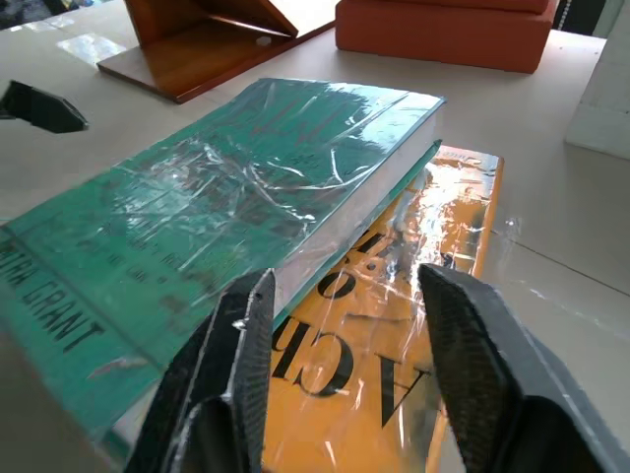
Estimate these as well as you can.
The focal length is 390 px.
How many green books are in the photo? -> One
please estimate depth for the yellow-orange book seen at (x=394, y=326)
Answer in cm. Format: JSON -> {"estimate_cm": 16.7}
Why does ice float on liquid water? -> Ice floats because it is less dense than liquid water.
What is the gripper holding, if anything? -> Nothing
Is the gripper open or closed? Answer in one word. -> Open
